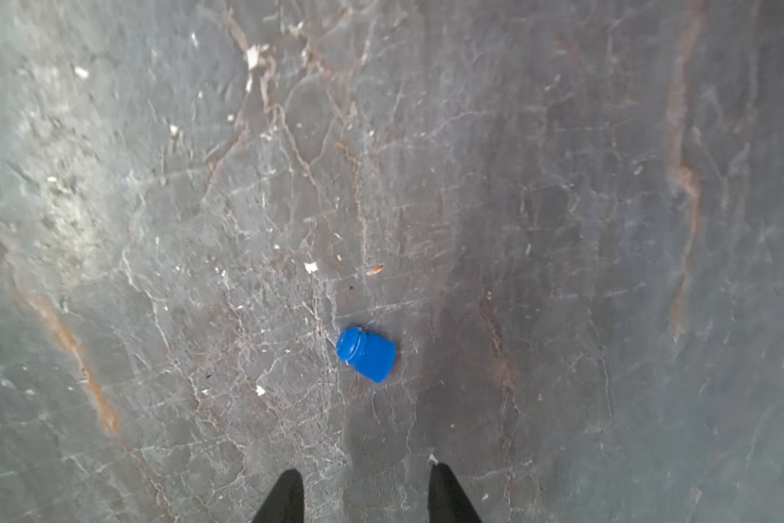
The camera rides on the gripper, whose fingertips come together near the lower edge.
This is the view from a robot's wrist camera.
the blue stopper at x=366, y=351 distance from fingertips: 5.8cm.
